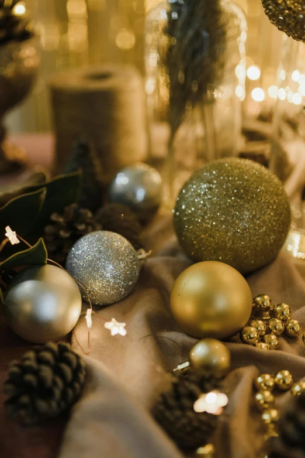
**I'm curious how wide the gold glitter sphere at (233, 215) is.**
~9cm.

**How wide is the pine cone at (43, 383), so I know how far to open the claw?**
~4cm.

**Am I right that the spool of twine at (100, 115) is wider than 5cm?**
Yes.

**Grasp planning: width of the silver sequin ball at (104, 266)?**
~6cm.

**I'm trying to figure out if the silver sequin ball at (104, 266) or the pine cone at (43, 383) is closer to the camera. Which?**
The pine cone.

